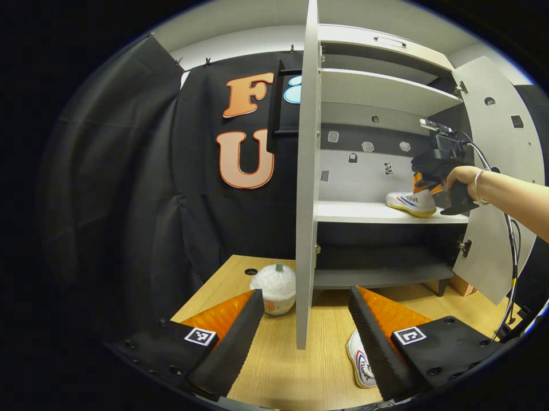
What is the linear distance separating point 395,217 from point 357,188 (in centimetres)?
27.6

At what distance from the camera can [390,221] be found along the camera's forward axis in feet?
1.155

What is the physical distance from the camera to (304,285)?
166 millimetres

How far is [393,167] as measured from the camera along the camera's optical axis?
562 millimetres

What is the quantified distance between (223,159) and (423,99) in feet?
2.898

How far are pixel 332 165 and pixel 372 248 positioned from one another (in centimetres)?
37.5

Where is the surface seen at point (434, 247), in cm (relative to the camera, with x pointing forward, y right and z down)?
(46.6, 58.4, 18.2)

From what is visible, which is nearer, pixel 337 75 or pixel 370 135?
pixel 337 75

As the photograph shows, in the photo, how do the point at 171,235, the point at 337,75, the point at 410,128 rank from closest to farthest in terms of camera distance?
the point at 337,75 < the point at 410,128 < the point at 171,235

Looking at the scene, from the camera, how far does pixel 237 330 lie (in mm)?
84

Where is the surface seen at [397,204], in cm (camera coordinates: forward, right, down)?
(42.7, 33.9, -0.5)

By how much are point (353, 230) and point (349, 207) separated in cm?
18.0

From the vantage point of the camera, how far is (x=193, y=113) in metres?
0.818

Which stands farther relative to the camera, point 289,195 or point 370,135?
point 289,195

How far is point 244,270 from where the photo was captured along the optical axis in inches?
27.35

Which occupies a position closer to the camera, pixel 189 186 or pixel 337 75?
pixel 337 75

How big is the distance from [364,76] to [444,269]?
70.3 cm

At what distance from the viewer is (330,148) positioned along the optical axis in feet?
1.973

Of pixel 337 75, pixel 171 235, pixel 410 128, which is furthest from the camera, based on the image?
pixel 171 235

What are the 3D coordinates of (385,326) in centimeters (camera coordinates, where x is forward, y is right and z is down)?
(6.9, 6.0, 8.2)

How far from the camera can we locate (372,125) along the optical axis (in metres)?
0.549

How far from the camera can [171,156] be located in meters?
0.813

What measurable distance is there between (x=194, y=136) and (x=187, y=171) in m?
0.212
